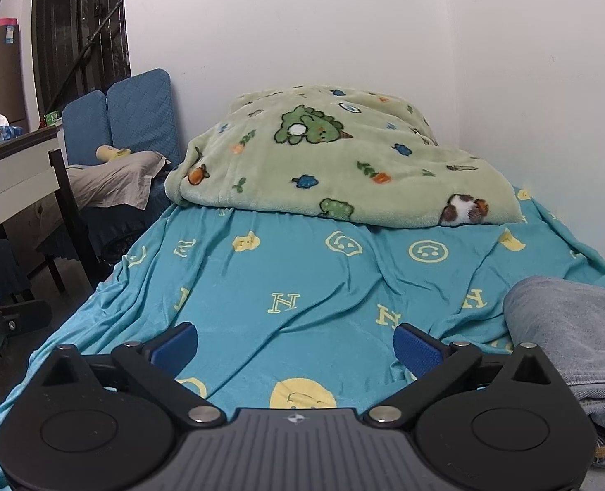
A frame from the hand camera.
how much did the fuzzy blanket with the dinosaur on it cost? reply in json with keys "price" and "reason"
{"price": null, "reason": "can't tell the price from the photo"}
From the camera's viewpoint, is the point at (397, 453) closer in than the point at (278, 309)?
yes
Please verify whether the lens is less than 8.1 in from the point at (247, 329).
no
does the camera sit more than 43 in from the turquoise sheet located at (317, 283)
no
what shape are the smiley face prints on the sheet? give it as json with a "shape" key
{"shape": "round"}
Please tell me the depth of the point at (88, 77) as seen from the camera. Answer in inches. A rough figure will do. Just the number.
48
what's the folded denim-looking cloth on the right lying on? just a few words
on the bed
